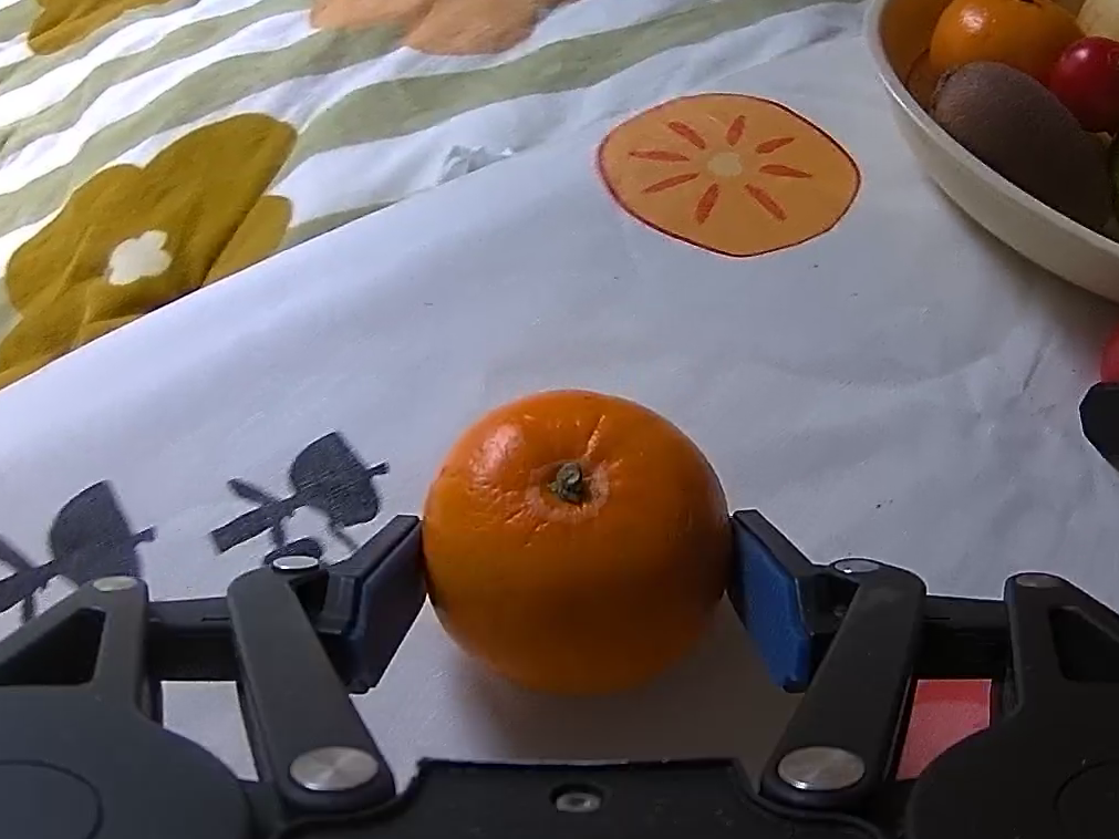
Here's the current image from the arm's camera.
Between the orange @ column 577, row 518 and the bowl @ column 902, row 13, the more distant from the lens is the bowl.
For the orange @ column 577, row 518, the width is 0.05 meters.
